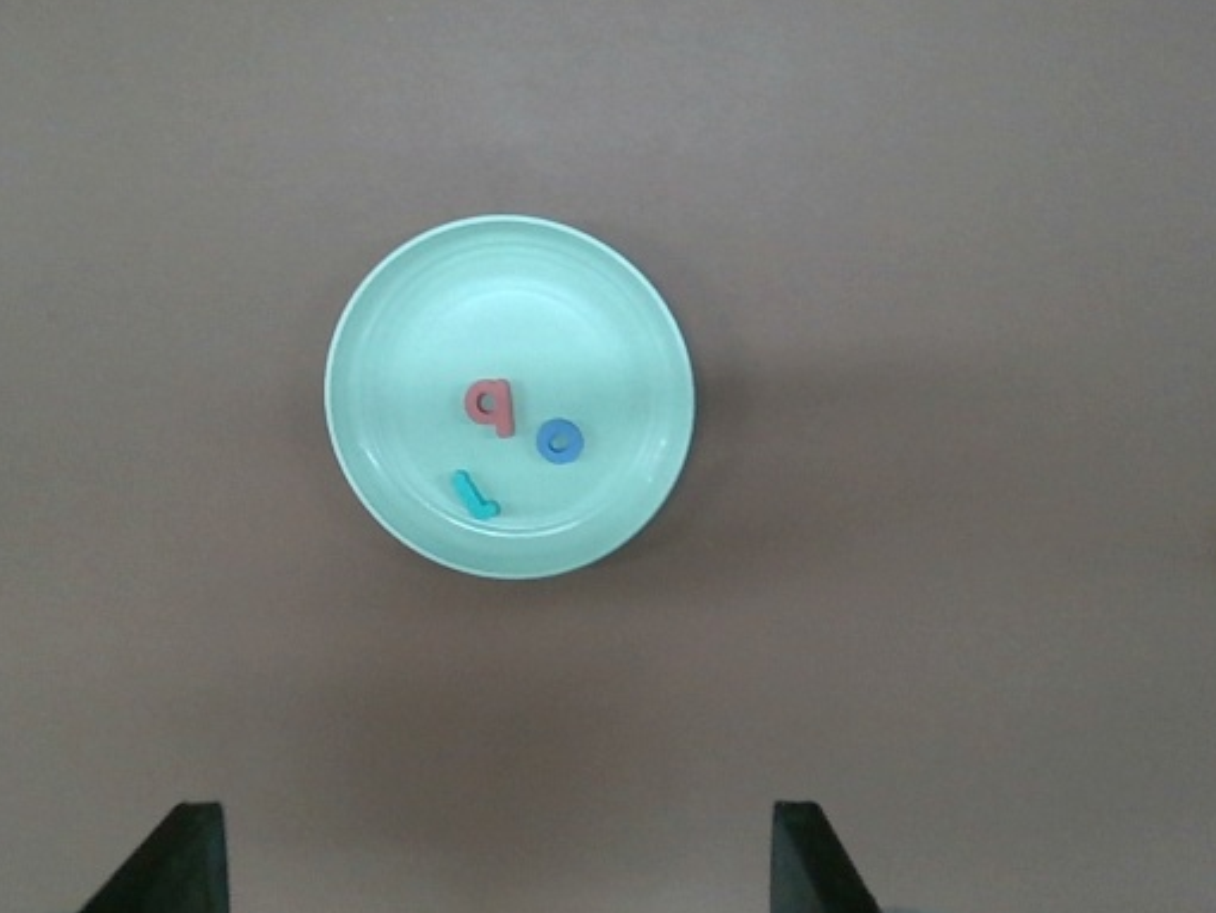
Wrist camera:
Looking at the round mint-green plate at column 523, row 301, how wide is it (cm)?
19.6 cm

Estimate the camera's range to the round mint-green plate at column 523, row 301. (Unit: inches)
19.6 in

